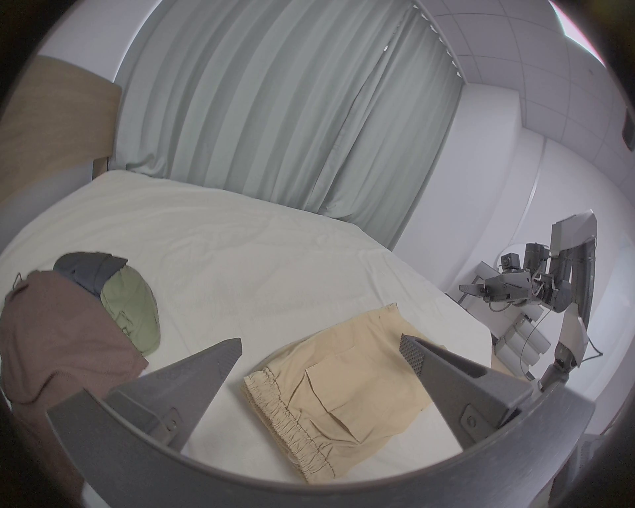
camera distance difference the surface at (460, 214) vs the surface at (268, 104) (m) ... 0.78
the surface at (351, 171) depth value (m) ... 1.32
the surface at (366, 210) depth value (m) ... 1.65
